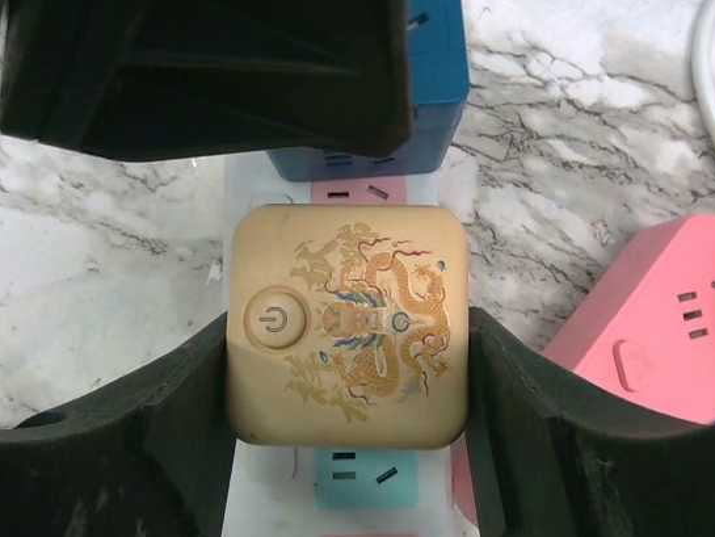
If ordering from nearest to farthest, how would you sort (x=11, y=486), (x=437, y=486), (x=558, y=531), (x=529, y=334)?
(x=11, y=486) → (x=558, y=531) → (x=437, y=486) → (x=529, y=334)

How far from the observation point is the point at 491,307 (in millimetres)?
206

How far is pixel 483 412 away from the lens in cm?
11.8

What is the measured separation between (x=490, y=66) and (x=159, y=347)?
18.3cm

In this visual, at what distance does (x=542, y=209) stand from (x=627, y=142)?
47 millimetres

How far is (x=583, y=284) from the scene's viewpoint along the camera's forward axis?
204 mm

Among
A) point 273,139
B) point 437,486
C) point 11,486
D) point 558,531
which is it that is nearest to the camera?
point 11,486

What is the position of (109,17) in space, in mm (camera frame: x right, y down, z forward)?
(-29, -30, 61)

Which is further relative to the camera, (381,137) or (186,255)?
(186,255)

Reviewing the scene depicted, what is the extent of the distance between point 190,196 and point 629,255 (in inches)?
6.97

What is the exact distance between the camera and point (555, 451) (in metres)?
0.073

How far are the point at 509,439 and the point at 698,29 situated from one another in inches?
8.44

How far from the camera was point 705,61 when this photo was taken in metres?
0.208

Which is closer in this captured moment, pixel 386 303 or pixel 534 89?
pixel 386 303

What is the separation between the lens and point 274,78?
0.098 m

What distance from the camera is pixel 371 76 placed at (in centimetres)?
10.2

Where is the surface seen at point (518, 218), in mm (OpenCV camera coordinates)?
(67, -21, 209)

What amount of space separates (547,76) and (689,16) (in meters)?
0.070

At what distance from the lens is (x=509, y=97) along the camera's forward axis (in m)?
0.216

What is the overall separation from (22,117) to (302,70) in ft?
0.145

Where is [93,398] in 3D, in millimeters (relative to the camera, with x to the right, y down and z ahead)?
(-45, 22, 89)

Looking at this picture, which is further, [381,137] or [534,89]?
[534,89]

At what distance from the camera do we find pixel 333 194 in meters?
0.172
